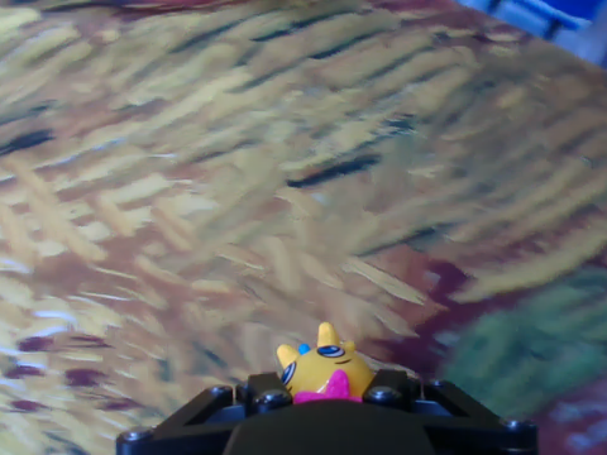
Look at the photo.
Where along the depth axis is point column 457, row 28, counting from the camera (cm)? Approx. 35 centimetres
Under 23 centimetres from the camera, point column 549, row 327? Nope
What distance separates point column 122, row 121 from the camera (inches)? Approx. 14 inches
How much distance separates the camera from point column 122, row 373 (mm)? Approx. 373 millimetres
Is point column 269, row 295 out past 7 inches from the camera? Yep
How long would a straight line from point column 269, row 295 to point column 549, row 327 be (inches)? Approx. 7 inches
